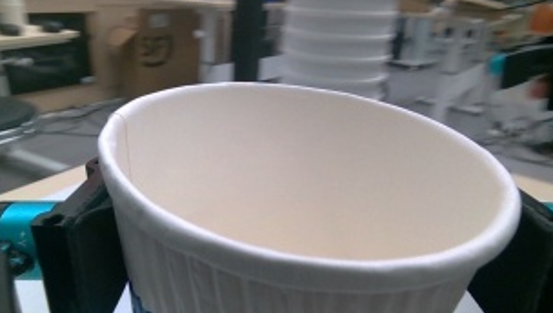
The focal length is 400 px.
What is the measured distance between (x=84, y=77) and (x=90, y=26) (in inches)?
13.33

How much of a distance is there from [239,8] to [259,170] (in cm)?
137.5

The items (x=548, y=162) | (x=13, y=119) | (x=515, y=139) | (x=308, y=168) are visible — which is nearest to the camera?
(x=308, y=168)

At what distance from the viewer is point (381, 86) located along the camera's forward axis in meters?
0.29

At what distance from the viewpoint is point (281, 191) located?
4.02 inches

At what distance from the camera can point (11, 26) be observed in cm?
133.8

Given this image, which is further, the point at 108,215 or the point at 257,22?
the point at 257,22

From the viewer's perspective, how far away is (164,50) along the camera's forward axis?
2.56m

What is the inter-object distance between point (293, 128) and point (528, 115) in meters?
3.53

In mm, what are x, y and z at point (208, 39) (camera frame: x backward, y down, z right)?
(-2214, -658, -386)

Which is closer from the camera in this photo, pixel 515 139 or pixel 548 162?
pixel 548 162

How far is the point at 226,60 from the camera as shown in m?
2.49

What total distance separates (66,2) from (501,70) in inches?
106.04

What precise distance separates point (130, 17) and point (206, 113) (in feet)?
9.92

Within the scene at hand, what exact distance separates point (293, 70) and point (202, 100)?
0.20 metres

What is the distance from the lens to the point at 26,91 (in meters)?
2.34

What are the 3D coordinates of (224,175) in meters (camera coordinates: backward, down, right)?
(-0.099, 0.005, -0.013)

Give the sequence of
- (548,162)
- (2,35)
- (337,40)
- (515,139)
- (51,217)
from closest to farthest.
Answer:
(51,217) < (337,40) < (2,35) < (548,162) < (515,139)

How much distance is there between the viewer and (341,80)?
27.7cm

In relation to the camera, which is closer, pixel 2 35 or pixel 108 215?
pixel 108 215

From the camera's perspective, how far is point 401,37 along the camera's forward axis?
4100 mm

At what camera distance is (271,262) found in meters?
0.05

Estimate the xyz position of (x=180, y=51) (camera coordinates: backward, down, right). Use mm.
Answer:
(-2630, -700, -643)
